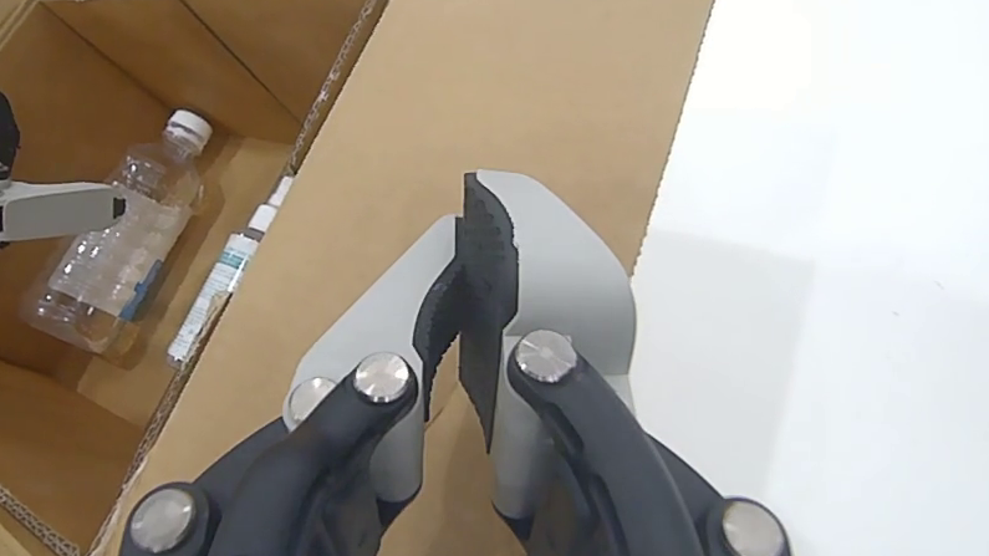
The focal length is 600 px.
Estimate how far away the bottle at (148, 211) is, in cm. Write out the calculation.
Physical size ≈ 17.7 cm
Opposite edges: (62, 339), (208, 125)
Apparent size = √((208 − 62)² + (339 − 125)²) = 259 px
Distance = focal length × physical size / apparent size = 600 × 17.7 / 259 = 41.0 cm
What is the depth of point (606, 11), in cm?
16.6
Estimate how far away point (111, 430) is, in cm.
34.7
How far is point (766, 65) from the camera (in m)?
0.334
